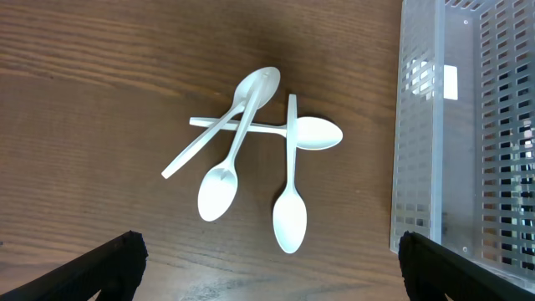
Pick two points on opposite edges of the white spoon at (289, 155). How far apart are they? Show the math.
Physical size ≈ 16.8 cm
Edge pixels: (289, 96), (289, 252)
Size in the image = 252 − 96 = 156 px
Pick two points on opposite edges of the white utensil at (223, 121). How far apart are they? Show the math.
Physical size ≈ 16.6 cm
Edge pixels: (168, 177), (276, 69)
Size in the image = √((276 − 168)² + (177 − 69)²) = 153 px
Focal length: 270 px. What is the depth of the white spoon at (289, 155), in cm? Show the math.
Distance = focal length × physical size ÷ size in the image = 270 × 16.8 ÷ 156 = 29.1 cm
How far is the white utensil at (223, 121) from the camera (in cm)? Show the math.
Distance = focal length × physical size ÷ size in the image = 270 × 16.6 ÷ 153 = 29.3 cm
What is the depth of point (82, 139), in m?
0.286
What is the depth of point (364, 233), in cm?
30.1
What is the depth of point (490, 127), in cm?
31.4
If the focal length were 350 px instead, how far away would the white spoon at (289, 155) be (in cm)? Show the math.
Distance = focal length × physical size ÷ size in the image = 350 × 16.8 ÷ 156 = 37.7 cm
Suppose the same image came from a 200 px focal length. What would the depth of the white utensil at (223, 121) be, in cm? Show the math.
Distance = focal length × physical size ÷ size in the image = 200 × 16.6 ÷ 153 = 21.7 cm
